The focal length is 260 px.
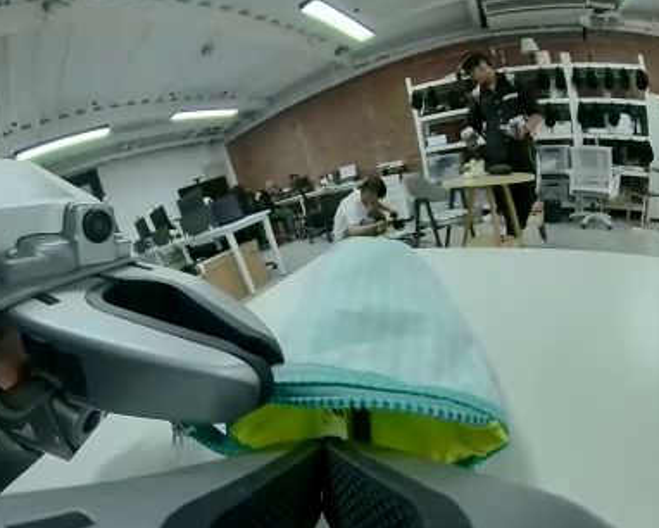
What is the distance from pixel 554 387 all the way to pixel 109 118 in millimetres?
4731

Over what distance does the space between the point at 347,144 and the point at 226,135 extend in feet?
10.098

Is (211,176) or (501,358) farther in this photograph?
(211,176)

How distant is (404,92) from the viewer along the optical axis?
3.722m

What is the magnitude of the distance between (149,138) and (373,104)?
412.8cm

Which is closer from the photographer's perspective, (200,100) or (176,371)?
(176,371)

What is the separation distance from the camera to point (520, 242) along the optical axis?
156.5cm

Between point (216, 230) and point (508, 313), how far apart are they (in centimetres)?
266.2

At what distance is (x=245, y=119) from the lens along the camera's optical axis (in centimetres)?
536.2

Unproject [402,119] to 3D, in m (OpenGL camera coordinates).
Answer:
(1.128, 2.271, -3.890)

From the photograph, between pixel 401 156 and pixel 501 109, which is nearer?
pixel 501 109

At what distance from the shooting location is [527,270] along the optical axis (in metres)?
0.253

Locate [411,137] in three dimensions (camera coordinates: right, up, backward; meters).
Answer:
(1.257, 1.995, -3.910)

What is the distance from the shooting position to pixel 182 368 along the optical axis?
0.068 metres

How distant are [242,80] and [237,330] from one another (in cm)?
497.7

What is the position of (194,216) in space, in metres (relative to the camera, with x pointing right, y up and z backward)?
(-1.453, 0.550, -2.675)

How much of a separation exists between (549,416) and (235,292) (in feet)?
8.984

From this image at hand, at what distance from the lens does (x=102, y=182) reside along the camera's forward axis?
13.256 feet

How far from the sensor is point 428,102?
10.586 ft

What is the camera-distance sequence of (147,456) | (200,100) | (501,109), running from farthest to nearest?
(200,100) > (501,109) > (147,456)

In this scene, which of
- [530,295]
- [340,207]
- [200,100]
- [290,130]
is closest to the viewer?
[530,295]

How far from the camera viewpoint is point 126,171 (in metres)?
4.373

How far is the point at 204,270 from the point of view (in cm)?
234.2
